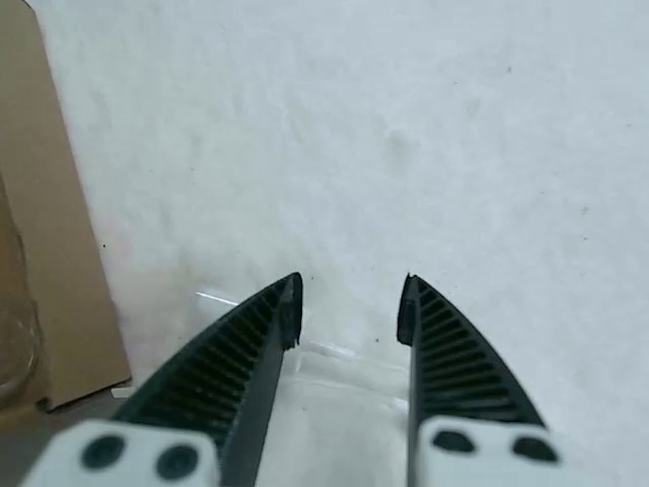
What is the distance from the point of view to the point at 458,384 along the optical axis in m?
0.091

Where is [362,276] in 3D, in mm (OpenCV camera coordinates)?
(12, 13, 180)

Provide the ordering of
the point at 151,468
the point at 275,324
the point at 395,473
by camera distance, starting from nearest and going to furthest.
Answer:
1. the point at 151,468
2. the point at 275,324
3. the point at 395,473

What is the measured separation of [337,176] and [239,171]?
0.132 feet

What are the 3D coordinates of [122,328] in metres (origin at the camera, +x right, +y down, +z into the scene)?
(-0.082, 0.033, 0.179)

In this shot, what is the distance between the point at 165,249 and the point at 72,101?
7.7cm

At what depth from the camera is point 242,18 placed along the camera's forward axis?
7.86 inches

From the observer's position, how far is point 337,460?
169mm

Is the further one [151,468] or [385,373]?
[385,373]

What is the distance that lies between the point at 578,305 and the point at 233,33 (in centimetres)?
18.0

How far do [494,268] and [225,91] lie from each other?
132 millimetres

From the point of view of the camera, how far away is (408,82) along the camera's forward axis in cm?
19.3

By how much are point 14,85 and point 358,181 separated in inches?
5.17

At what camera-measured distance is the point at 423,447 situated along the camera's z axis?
0.074 metres

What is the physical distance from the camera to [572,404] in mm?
170

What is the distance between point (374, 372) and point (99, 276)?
0.368 ft

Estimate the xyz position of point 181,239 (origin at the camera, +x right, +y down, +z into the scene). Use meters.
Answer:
(-0.061, -0.002, 0.184)

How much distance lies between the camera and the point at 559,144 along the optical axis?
187mm

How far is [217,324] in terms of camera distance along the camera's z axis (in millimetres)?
113

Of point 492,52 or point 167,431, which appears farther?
point 492,52

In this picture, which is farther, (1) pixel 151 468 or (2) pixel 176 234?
(2) pixel 176 234

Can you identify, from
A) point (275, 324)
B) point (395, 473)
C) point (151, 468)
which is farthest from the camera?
point (395, 473)

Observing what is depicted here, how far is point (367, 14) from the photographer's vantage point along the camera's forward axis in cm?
19.9
